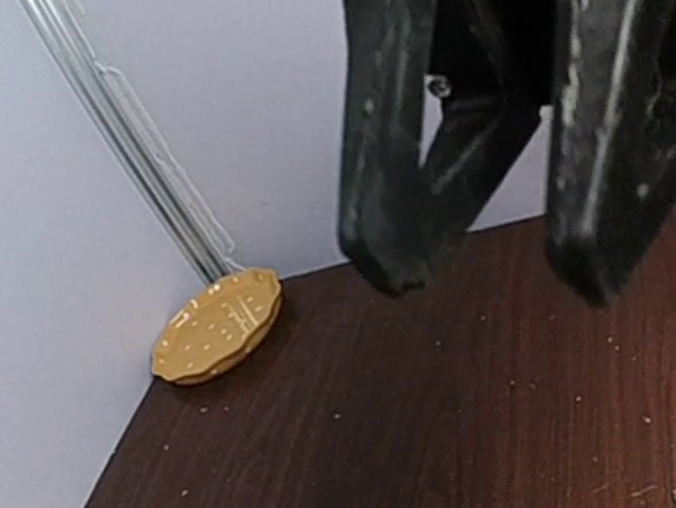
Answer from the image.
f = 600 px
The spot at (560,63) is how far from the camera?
6.7 cm
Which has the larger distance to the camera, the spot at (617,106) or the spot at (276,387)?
The spot at (276,387)
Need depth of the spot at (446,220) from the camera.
9.7 cm
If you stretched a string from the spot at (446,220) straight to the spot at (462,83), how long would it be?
4.2 cm
